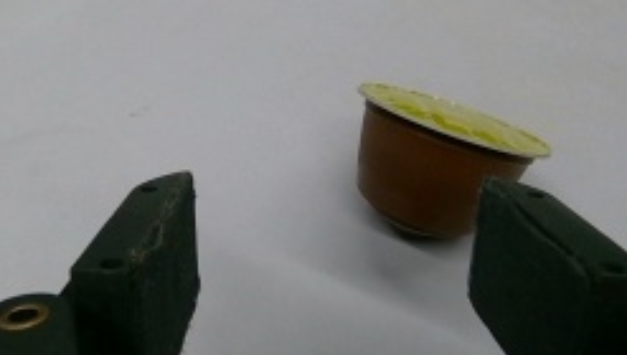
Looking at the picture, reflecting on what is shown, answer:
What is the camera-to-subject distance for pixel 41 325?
0.210 ft

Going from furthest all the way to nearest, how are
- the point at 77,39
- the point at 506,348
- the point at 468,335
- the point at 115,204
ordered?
the point at 77,39, the point at 115,204, the point at 468,335, the point at 506,348

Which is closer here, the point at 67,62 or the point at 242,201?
the point at 242,201

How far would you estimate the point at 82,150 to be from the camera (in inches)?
7.47

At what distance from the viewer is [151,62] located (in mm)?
223

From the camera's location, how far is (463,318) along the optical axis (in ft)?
0.495

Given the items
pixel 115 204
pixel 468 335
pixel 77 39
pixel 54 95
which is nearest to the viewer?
pixel 468 335

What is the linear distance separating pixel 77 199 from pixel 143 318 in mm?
119

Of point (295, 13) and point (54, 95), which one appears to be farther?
point (295, 13)

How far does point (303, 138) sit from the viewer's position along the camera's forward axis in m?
0.195

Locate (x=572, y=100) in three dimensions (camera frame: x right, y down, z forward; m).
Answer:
(0.096, -0.029, 0.210)

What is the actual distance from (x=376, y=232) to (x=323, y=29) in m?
0.107

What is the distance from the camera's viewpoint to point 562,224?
82 millimetres

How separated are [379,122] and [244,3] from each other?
0.135 m

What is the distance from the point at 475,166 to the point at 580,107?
9.8 cm

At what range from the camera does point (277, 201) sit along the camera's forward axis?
176 millimetres

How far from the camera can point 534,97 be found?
0.210 meters

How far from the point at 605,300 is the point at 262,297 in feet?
0.326

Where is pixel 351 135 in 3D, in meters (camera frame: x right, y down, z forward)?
(0.013, -0.015, 0.196)

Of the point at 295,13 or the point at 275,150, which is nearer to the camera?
the point at 275,150

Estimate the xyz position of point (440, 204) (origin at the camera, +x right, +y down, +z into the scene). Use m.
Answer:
(0.033, 0.007, 0.144)

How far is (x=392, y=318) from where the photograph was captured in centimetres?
15.0

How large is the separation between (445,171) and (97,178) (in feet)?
0.371
